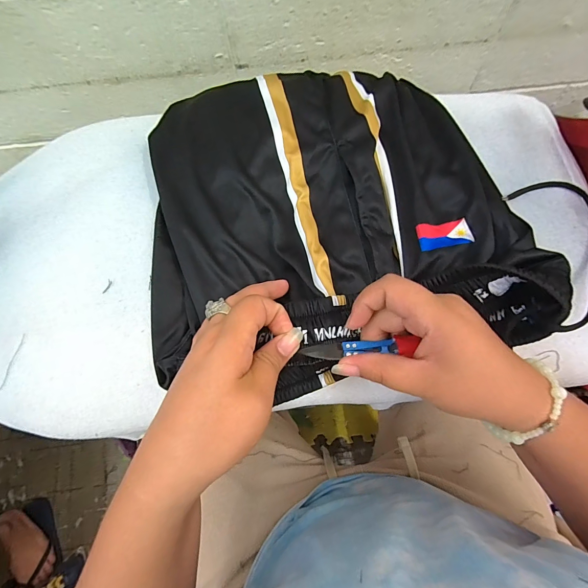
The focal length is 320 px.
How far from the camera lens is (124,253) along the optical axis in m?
0.303

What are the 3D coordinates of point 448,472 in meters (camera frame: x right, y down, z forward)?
(0.196, 0.227, 0.405)

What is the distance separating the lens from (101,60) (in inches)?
17.56

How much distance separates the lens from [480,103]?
0.367 metres

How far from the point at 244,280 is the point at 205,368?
0.113 m

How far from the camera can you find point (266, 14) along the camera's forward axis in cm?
42.1

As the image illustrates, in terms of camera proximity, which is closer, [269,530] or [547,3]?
[269,530]

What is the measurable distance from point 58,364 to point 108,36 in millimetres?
426

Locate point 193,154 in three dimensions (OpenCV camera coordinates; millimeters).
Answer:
(-96, -134, 305)

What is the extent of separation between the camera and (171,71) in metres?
0.472

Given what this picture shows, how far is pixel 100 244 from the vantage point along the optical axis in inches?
12.09

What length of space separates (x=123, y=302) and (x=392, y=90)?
33.6 centimetres

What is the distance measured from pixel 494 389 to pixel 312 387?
13.2 cm

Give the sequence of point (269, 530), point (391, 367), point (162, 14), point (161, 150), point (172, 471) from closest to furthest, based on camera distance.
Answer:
point (172, 471) → point (391, 367) → point (161, 150) → point (269, 530) → point (162, 14)

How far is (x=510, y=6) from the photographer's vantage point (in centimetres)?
44.7

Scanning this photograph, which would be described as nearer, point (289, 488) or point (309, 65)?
point (289, 488)

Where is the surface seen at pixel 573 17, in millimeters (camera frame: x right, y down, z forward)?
(413, -409, 468)

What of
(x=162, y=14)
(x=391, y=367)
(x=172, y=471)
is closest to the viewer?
(x=172, y=471)

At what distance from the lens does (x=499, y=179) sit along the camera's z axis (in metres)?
0.326

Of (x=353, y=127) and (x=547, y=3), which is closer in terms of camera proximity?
(x=353, y=127)

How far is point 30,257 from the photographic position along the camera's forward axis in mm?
310

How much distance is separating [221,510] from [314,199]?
385mm

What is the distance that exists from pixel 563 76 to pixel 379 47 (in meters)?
0.367
